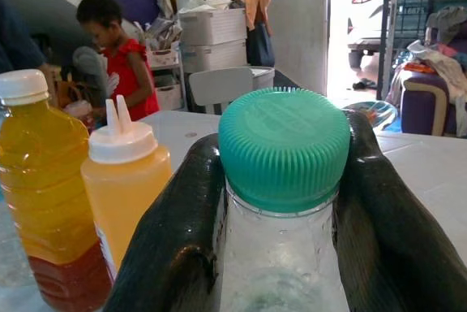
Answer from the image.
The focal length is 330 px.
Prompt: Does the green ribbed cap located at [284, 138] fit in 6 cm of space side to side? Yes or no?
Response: yes

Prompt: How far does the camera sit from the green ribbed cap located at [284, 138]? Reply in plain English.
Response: From the lens, the green ribbed cap located at [284, 138] is about 6.7 cm away.

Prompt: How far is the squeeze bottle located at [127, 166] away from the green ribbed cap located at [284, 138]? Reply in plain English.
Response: The actual distance between the squeeze bottle located at [127, 166] and the green ribbed cap located at [284, 138] is close to 14.1 cm.

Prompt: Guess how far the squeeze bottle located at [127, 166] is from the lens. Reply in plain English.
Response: The squeeze bottle located at [127, 166] appears at a camera distance of 18.4 cm.

